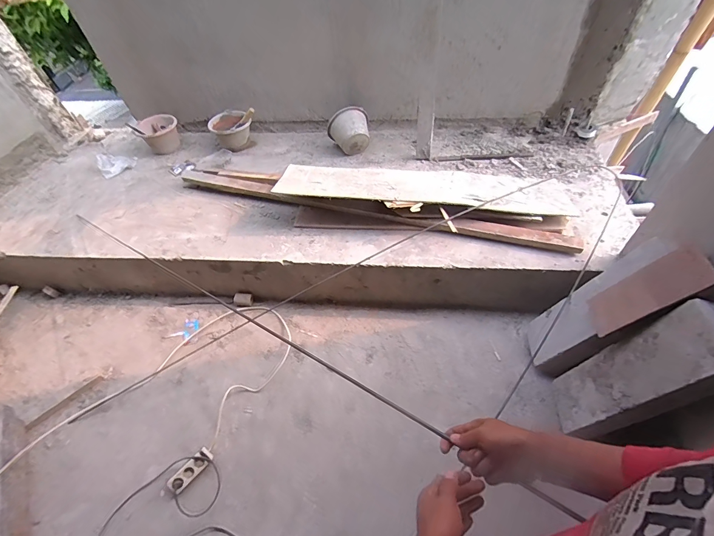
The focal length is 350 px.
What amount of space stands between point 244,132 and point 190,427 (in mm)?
1592

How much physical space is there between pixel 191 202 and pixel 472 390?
1.620 m

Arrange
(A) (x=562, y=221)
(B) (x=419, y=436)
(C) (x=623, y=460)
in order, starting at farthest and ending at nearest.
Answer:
(A) (x=562, y=221) > (B) (x=419, y=436) > (C) (x=623, y=460)

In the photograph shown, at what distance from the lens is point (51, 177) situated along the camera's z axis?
2.032m

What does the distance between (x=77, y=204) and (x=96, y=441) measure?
4.110ft

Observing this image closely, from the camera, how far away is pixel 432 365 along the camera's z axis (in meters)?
1.451

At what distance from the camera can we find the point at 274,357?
1.544 meters

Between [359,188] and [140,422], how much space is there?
1339 mm

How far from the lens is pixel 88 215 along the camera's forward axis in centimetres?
181.5

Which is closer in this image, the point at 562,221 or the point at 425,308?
the point at 562,221

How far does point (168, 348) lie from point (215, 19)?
1.608m

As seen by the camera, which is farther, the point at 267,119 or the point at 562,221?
the point at 267,119

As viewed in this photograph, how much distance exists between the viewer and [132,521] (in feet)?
3.801

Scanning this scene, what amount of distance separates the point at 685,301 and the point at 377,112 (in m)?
1.706

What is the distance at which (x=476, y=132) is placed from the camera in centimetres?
199.0

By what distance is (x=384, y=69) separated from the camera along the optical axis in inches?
76.67

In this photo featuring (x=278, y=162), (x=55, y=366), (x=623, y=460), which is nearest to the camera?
(x=623, y=460)

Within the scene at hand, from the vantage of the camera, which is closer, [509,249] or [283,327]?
[509,249]

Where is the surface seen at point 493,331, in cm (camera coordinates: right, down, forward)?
(58.9, 27.4, 151.2)

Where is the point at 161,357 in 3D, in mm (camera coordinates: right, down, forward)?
(-875, 402, 1569)

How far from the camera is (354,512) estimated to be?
46.89 inches

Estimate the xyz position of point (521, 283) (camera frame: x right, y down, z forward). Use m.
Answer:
(0.677, 0.064, 1.442)

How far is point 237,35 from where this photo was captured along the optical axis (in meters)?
1.787
